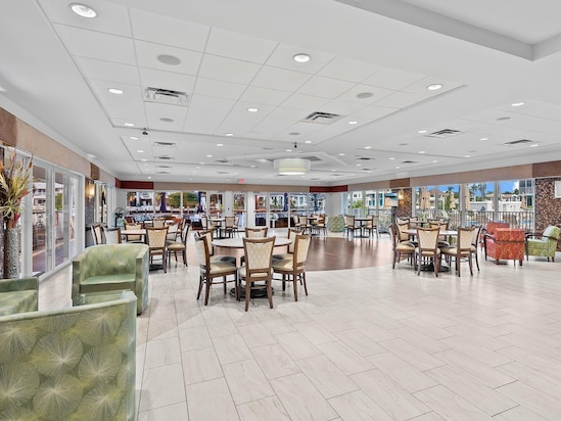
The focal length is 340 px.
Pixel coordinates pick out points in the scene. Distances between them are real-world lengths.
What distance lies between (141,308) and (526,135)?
7614 millimetres

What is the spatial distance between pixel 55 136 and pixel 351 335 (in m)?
6.50

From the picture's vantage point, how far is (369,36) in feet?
8.89

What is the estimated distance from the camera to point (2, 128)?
4463mm

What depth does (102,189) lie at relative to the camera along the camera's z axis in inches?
494

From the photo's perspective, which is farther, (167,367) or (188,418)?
(167,367)

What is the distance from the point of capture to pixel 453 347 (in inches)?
126

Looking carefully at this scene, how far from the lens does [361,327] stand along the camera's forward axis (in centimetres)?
380

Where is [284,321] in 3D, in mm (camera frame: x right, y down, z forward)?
(56, 1302, 4070)

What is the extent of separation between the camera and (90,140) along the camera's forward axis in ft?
24.9

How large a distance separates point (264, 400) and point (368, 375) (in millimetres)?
866

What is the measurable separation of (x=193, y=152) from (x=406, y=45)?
24.1ft

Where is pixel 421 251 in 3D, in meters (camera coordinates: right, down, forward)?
(2.82, 0.83, 6.74)

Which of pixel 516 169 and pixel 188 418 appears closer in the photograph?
pixel 188 418

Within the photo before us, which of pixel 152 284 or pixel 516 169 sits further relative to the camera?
pixel 516 169

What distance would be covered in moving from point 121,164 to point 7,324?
11180 millimetres

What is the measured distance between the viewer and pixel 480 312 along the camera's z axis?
4.26 m

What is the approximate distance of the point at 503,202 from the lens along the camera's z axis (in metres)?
10.8

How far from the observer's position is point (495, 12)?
2.54 metres

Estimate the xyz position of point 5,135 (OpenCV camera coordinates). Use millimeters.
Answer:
(-3454, -949, 4539)

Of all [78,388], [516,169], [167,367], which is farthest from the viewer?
[516,169]

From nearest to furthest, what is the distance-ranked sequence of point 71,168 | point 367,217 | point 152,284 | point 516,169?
1. point 152,284
2. point 71,168
3. point 516,169
4. point 367,217

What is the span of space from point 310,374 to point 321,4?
2756 mm
